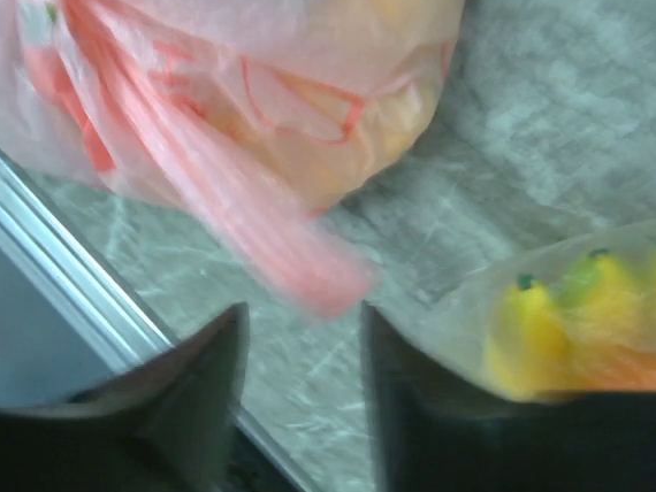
What's the lateral misalignment of the plastic bag at [238, 105] relative to the jaws, in centimeters?
Left 2.6 centimetres
